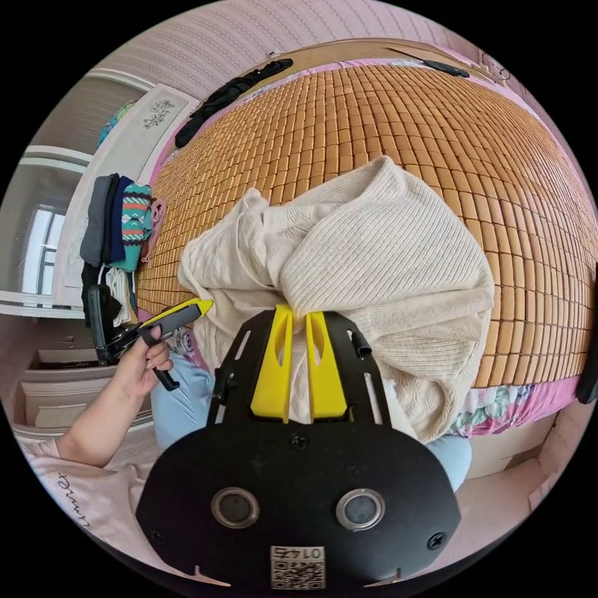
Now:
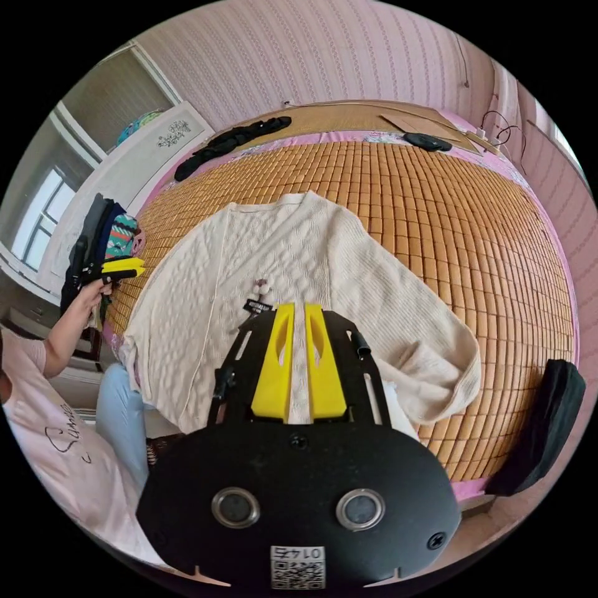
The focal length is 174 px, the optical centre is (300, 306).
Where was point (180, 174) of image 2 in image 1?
[183, 139]
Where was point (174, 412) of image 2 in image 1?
hidden
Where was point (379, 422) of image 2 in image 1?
on the gripper
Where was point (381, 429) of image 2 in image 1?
on the gripper
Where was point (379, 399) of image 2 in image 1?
on the gripper
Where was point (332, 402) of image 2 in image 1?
on the gripper
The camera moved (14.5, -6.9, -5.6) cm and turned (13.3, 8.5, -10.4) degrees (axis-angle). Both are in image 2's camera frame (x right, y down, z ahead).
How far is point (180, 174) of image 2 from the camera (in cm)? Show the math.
Same point in image 1: (183, 139)
Lens distortion: too large to triangulate
Depth ≈ 64.4 cm
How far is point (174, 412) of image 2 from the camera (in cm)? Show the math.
Same point in image 1: hidden, so can't triangulate
Depth ≈ 24.1 cm
